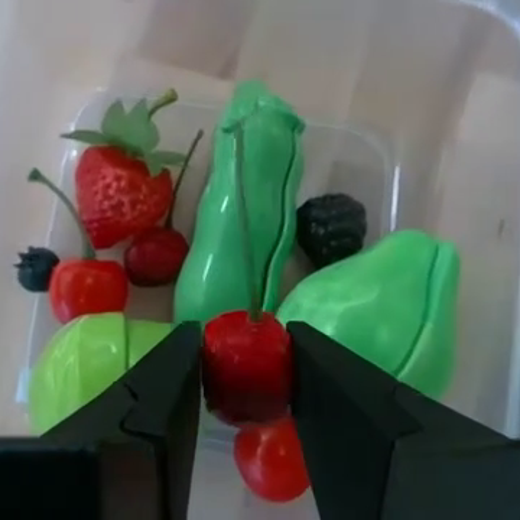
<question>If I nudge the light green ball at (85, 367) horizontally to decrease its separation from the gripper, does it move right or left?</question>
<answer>right</answer>
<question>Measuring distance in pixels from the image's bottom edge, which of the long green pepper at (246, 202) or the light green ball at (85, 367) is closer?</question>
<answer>the light green ball</answer>
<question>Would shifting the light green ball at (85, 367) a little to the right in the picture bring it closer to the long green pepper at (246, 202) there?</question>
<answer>yes</answer>
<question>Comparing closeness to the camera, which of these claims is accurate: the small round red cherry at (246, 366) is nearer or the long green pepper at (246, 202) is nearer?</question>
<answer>the small round red cherry is nearer</answer>
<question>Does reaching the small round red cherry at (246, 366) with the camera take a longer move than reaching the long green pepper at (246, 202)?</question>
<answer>no</answer>
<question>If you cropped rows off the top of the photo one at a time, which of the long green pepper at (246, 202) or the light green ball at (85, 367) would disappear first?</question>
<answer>the long green pepper</answer>
